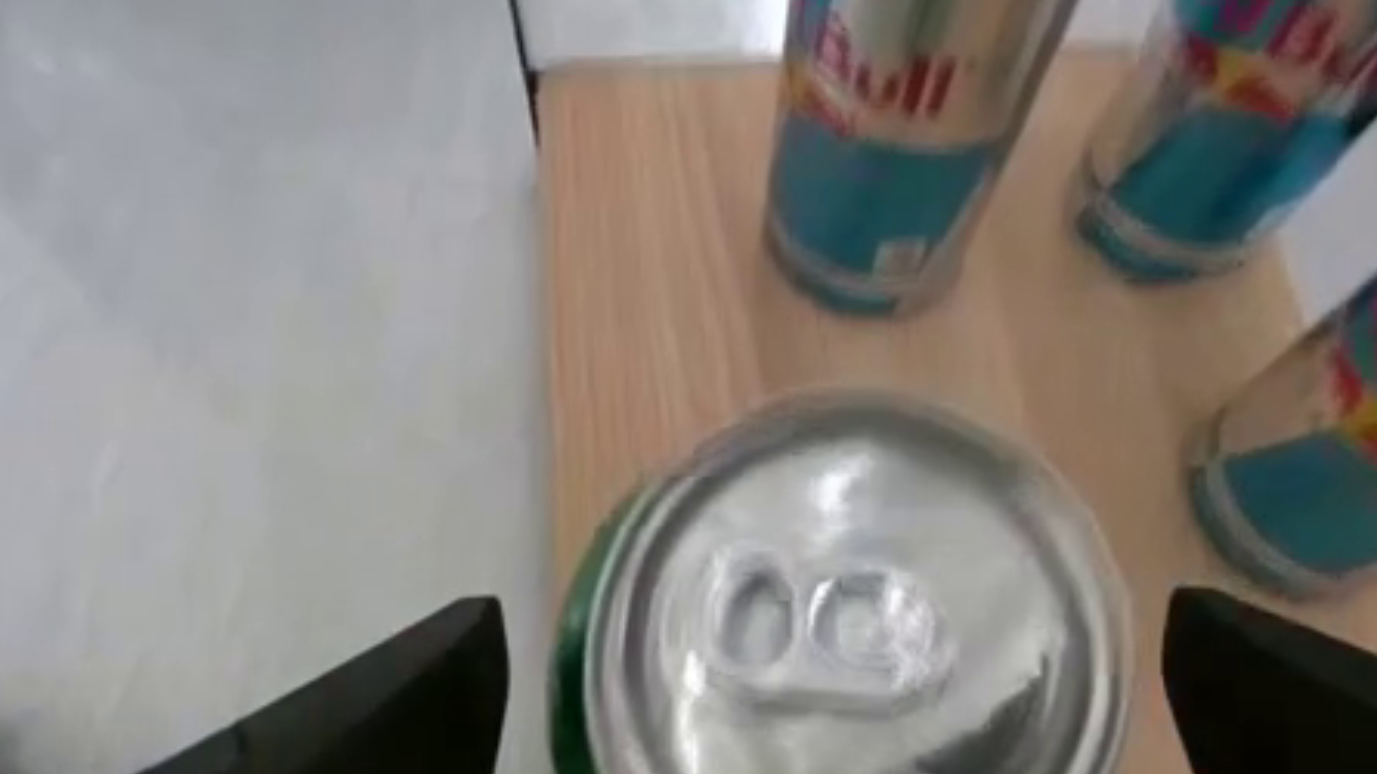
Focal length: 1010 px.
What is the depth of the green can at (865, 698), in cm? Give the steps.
Actual size: about 5.6 cm
Endpoints: (555, 698), (1124, 698)
Size in pixels = 1124 - 555 = 569 px
Distance from the camera = focal length * actual size / size in pixels = 1010 * 5.6 / 569 = 9.9 cm
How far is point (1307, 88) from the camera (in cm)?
19.4
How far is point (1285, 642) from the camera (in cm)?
8.9
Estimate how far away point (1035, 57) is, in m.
0.177
